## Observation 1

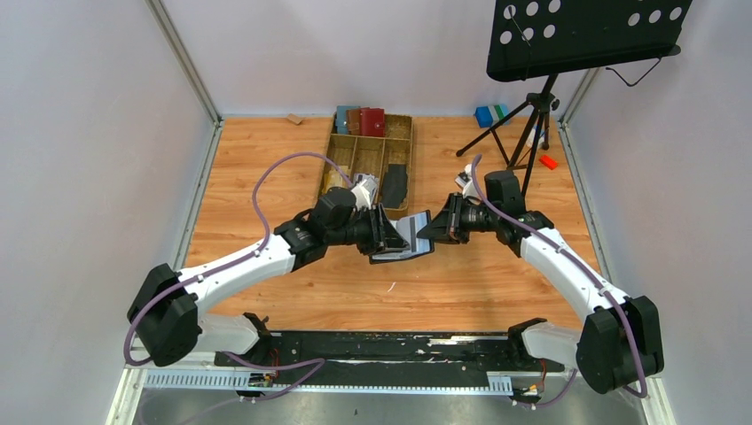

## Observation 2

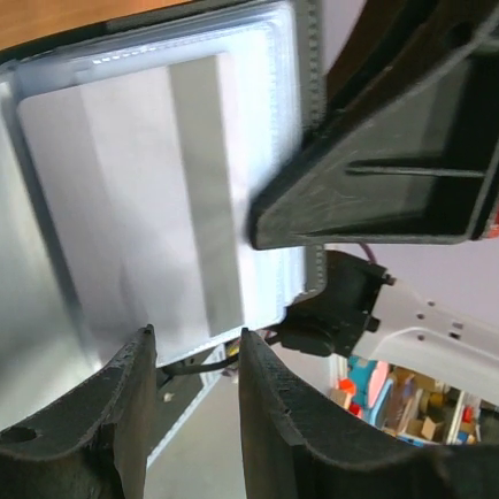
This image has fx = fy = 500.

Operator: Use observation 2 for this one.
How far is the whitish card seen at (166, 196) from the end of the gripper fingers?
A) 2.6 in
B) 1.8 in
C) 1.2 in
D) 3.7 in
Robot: B)
